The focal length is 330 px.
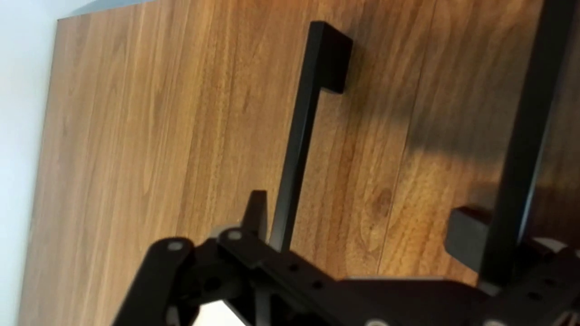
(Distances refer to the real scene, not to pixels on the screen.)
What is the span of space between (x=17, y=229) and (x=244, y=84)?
1.749ft

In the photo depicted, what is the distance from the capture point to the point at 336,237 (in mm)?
202

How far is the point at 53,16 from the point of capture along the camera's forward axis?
1.745 feet

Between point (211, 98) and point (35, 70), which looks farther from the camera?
point (35, 70)

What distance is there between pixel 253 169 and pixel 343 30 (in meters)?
0.114

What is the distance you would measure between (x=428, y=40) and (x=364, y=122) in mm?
54

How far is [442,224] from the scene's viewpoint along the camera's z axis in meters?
0.166

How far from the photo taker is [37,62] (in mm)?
527

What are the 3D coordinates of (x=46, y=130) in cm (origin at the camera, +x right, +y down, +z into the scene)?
(-39.0, -5.3, 53.0)

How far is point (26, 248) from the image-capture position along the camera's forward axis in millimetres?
559

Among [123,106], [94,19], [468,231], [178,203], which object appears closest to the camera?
[468,231]

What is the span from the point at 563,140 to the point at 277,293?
13.6cm

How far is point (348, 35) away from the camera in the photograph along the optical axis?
20.5 cm

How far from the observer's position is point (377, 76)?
0.192 metres

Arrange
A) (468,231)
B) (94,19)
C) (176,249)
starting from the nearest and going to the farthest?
(176,249) < (468,231) < (94,19)

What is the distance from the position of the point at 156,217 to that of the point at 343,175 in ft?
0.682

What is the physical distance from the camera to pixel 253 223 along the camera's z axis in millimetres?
126

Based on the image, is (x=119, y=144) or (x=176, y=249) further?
(x=119, y=144)

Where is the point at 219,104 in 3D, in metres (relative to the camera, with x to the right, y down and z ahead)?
(-0.060, -0.049, 0.275)

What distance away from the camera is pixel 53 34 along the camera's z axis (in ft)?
1.754

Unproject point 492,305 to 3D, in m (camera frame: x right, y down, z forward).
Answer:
(0.045, 0.032, 0.075)

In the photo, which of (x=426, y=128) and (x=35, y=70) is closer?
(x=426, y=128)

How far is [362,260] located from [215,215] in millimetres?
131
